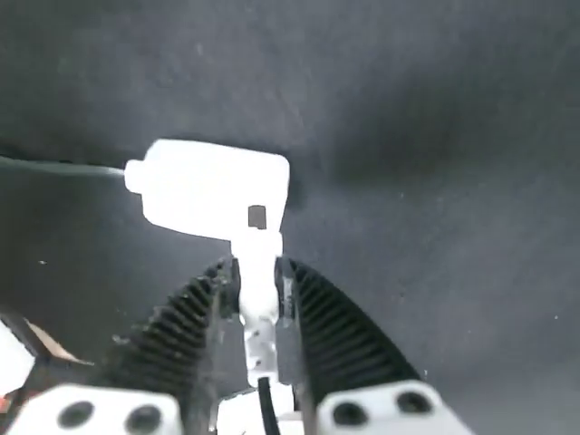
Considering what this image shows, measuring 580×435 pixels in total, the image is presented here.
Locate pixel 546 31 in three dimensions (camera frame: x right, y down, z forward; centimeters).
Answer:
(7.6, -5.3, 12.0)

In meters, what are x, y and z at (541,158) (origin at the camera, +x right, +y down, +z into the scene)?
(0.091, -0.019, 0.147)

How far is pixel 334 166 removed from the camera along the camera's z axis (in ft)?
0.50

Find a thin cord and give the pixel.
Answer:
[54,165]

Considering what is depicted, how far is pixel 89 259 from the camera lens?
189 millimetres

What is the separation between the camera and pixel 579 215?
0.16 metres

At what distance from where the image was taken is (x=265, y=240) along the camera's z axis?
0.406 feet

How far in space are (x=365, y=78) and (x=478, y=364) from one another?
18.5 cm

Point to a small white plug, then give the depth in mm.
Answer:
(260, 304), 125 mm

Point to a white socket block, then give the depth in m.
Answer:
(213,192), 0.143 m

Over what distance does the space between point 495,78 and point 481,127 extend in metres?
0.02

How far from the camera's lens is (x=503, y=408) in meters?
0.27

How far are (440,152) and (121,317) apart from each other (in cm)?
17.5

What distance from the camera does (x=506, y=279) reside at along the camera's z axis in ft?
0.62

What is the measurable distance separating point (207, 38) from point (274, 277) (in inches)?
2.96

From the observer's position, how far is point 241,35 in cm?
12.4

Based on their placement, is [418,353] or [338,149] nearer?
[338,149]

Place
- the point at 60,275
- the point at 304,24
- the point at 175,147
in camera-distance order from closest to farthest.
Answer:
the point at 304,24
the point at 175,147
the point at 60,275

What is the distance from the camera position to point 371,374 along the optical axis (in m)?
0.08

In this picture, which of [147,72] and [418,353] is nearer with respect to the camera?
[147,72]
